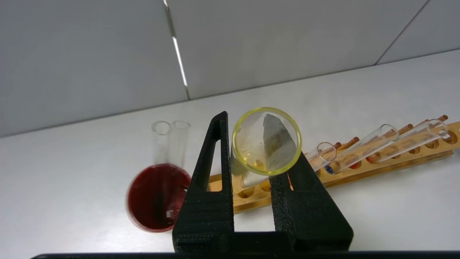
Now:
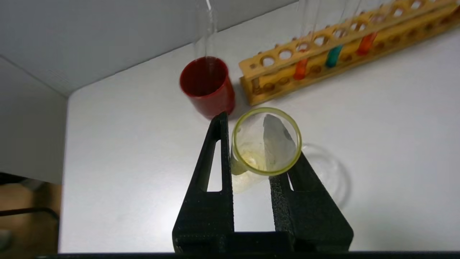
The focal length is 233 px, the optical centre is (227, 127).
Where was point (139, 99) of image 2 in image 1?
[76, 172]
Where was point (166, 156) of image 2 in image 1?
out of view
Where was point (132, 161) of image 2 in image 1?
out of view
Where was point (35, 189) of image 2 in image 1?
out of view
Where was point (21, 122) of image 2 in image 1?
out of view
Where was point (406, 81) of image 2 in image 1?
[386, 216]
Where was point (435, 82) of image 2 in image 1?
[414, 223]
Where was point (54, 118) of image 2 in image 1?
out of view
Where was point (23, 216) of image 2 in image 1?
out of view
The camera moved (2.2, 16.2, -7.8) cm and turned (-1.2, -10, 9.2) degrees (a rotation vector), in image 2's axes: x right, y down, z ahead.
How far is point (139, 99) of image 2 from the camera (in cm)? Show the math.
Match in image 1: (76, 172)
Lens distortion: small
Without the rotation = (76, 172) rotated by (1.2, 10, -9.2) degrees = (136, 182)
Parallax in y = 182 - 99 = 83 px
Pixels from centre = 182 - 127 = 55 px
Depth = (focal length * move down - pixels from centre * move ahead) / parallax = (233 * 16.2 - 55 * (-7.8)) / 83 = (3774.6 - (-429)) / 83 = 4203.6 / 83 = 50.6 cm
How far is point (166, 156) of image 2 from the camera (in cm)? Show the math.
Match in image 1: out of view, so can't triangulate
Estimated depth ~ 42.6 cm
